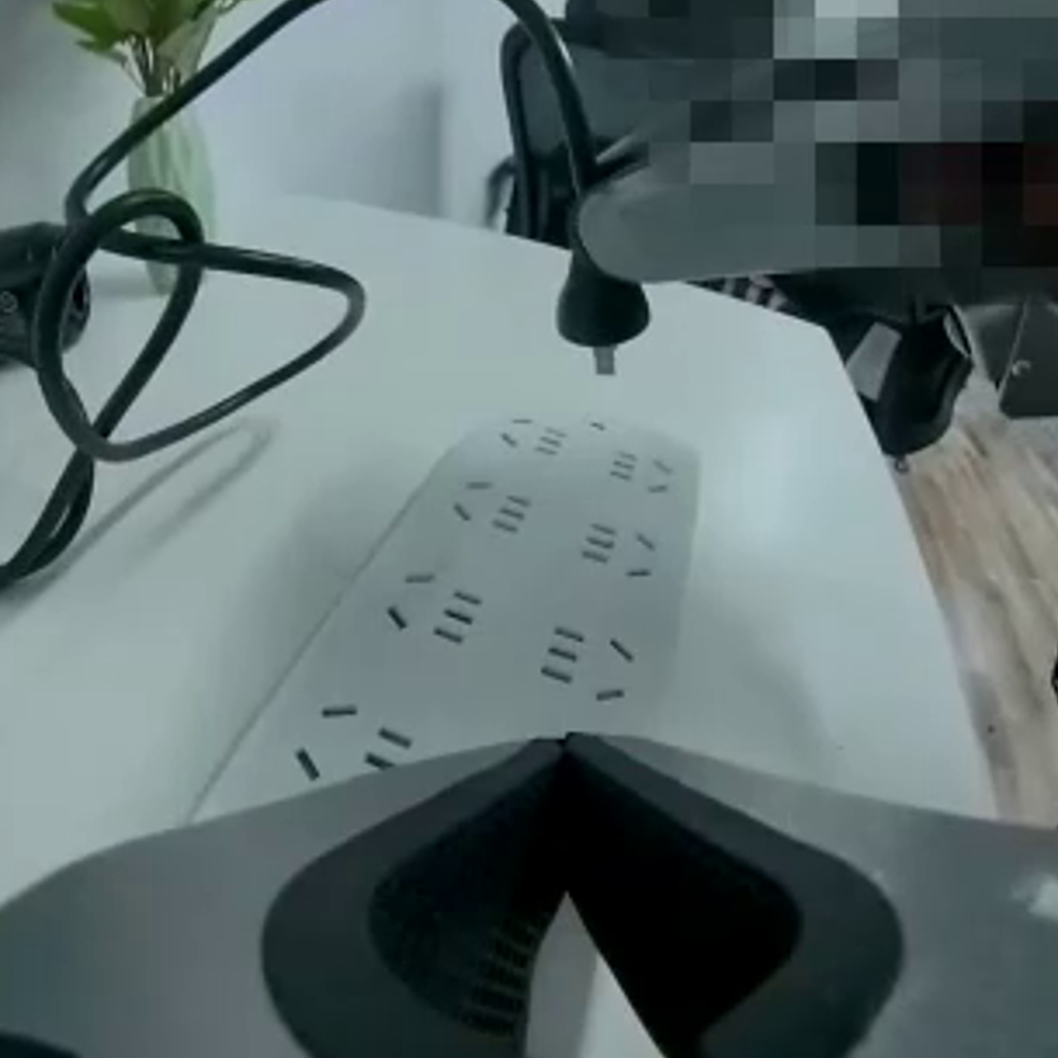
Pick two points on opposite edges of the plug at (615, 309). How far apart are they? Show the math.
Physical size: about 2.4 cm
Edges: (562, 290), (646, 321)
Size in the image = sqrt((646 - 562)^2 + (321 - 290)^2) = 90 px
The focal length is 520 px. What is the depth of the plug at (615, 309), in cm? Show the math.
Depth = focal length * physical size / size in the image = 520 * 2.4 / 90 = 13.9 cm
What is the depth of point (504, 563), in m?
0.15
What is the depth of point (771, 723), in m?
0.16
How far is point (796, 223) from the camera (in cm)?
9.7
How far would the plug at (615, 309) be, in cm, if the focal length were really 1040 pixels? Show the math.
Depth = focal length * physical size / size in the image = 1040 * 2.4 / 90 = 27.7 cm
